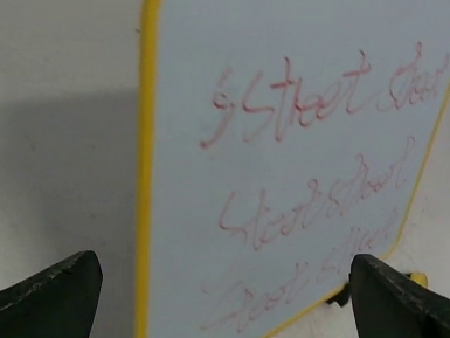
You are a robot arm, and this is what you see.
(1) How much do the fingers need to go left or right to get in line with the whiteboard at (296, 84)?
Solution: About 38 millimeters right, I think.
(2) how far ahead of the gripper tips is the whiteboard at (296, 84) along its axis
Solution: 144 millimeters more.
